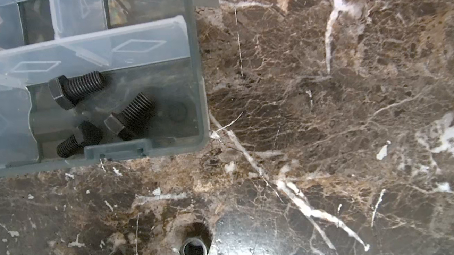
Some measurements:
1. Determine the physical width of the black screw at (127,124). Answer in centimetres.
That'd be about 2.2 centimetres.
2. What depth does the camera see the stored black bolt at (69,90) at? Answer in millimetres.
It's about 172 millimetres away.
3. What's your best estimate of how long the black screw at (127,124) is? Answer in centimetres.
Probably 3.5 centimetres.
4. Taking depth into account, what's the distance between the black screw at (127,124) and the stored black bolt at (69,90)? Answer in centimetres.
The distance is about 5.0 centimetres.
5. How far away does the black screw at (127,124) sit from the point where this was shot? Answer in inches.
The black screw at (127,124) sits about 6.7 inches away.
